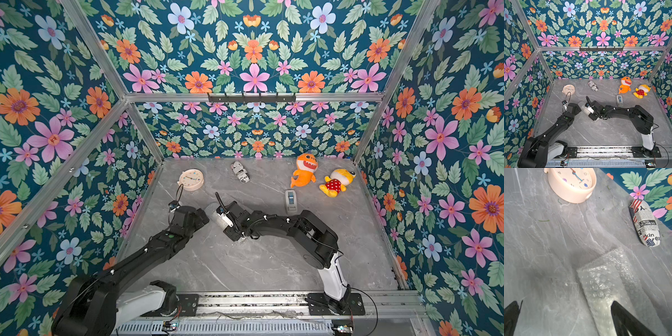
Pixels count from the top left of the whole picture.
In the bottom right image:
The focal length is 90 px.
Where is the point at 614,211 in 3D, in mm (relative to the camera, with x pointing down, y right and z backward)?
(-119, 80, -325)

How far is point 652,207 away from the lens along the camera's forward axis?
0.468m

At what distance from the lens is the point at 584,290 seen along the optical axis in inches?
7.43

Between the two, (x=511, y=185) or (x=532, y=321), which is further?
(x=511, y=185)

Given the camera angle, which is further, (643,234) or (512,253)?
(643,234)

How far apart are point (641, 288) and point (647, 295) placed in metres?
0.025

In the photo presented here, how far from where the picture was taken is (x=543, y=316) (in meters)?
0.139

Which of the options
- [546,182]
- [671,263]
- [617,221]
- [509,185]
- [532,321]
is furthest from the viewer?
[671,263]

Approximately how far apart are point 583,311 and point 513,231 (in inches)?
7.51

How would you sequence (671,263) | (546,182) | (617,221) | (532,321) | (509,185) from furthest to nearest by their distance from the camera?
(671,263), (617,221), (546,182), (509,185), (532,321)

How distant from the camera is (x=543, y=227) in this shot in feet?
0.592

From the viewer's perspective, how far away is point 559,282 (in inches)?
6.63

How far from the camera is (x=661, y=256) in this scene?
37.9cm

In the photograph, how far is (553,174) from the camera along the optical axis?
194 mm

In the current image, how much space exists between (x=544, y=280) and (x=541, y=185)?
0.676ft

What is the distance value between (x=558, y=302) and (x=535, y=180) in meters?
0.256

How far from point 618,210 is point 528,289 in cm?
33.0

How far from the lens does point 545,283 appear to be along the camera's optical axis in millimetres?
153

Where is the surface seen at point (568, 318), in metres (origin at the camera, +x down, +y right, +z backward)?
(0.108, -0.034, -0.159)

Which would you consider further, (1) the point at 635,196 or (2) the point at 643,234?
(1) the point at 635,196

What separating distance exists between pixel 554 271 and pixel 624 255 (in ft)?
0.646

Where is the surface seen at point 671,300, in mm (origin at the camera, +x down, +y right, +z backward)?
(130, 231, -329)

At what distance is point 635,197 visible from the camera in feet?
1.450
